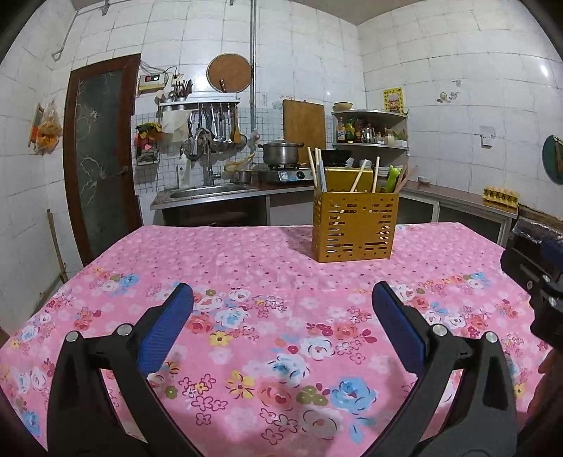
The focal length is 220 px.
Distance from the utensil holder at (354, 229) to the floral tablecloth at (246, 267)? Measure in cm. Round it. 20
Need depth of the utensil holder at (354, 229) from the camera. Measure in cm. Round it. 37
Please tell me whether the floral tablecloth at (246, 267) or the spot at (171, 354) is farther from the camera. floral tablecloth at (246, 267)
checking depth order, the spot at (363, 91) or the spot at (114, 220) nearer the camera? spot at (114, 220)
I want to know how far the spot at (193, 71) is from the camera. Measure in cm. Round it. 125
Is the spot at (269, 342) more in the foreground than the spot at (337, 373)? no
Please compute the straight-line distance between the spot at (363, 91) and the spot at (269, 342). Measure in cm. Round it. 260
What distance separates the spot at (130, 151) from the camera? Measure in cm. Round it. 123
